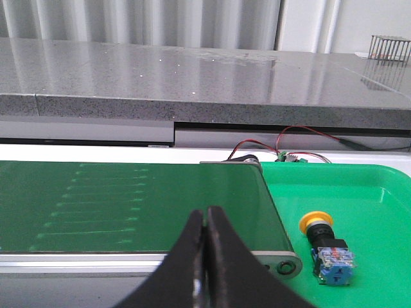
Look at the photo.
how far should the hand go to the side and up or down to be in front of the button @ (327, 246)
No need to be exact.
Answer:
5 inches right and 6 inches down
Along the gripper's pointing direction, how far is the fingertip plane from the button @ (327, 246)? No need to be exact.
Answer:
7 inches
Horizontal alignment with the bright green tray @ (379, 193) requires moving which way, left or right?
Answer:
right
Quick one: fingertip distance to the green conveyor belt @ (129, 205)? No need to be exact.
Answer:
8 inches
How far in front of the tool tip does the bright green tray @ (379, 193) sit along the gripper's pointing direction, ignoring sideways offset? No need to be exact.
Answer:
13 inches
